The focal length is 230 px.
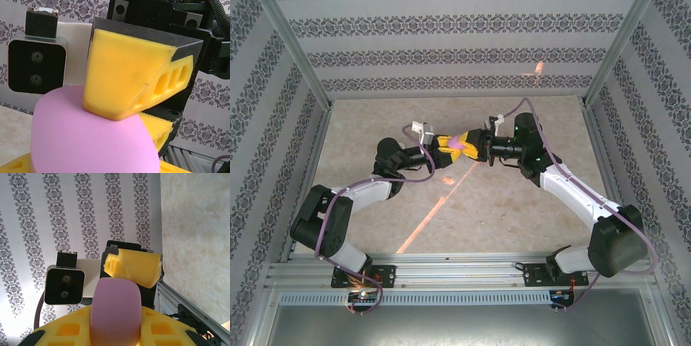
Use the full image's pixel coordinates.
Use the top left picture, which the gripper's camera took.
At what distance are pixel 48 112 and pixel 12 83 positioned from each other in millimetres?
88

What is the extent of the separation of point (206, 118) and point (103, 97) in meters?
0.729

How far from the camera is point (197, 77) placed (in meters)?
0.708

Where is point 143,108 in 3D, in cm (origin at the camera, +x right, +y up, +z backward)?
(1.1, -0.8, -9.0)

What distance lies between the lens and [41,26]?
152 millimetres

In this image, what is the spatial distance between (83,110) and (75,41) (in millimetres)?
96

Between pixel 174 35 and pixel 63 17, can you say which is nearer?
pixel 174 35

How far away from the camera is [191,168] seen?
68.2cm

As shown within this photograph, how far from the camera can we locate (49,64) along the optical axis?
0.495ft

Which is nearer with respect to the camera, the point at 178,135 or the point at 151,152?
the point at 151,152

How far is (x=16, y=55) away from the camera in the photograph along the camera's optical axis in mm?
144

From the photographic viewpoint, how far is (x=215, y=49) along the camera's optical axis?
222mm

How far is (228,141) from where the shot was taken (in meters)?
0.761

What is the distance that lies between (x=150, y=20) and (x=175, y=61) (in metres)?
0.055

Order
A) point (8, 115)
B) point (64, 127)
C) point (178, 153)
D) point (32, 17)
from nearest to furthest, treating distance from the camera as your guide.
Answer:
point (64, 127) → point (32, 17) → point (8, 115) → point (178, 153)

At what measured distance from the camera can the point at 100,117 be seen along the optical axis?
79 mm

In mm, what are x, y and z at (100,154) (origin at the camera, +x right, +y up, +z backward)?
(-4, -20, -67)

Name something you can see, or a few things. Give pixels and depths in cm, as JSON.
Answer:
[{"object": "case", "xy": [94, 160], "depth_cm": 6.5}]
